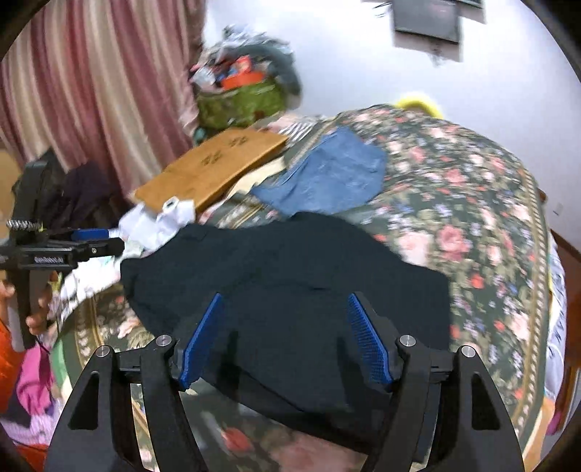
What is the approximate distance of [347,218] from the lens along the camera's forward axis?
1.020 feet

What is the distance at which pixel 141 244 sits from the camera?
0.591m

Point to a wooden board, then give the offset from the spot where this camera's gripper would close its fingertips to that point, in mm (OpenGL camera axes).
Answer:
[214,167], offset (-217, 265, -523)

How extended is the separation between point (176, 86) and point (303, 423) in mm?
1925

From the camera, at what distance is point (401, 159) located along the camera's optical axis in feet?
1.691

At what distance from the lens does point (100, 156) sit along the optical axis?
101.6cm

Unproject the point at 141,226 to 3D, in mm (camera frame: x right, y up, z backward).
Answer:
(-477, 49, -645)

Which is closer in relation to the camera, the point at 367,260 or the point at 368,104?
the point at 367,260

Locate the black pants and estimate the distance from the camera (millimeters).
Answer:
(291, 276), 206 millimeters

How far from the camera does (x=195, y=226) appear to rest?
0.385 meters

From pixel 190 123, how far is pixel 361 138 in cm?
143.0

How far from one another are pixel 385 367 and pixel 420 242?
249mm

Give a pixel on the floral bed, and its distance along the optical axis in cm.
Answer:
(472, 189), 36.0 cm

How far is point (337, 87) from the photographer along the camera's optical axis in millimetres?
1238

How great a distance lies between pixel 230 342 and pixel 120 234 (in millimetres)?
768

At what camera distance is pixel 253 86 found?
1.220 metres

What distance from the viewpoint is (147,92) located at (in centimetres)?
108.7

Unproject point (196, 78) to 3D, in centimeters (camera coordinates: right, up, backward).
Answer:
(-68.2, 125.8, -131.3)

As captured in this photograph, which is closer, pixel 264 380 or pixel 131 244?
pixel 264 380
